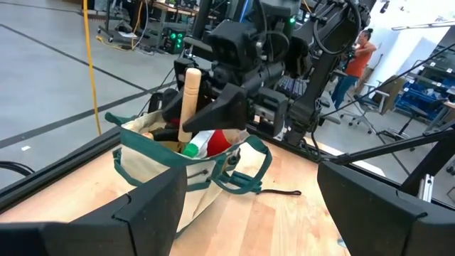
If I'm the end effector, what's the offset to the wooden handle at <193, 72> from my fingertips? Report lengths in inches. Use signs: + is right and up and forward.

-2, 1, 7

Quick check: fingertips to the bag at <146, 156>, along the approach axis, how far? Report lengths in inches.

4

Where's the bag at <146, 156> relative to the claw, left or right?

left

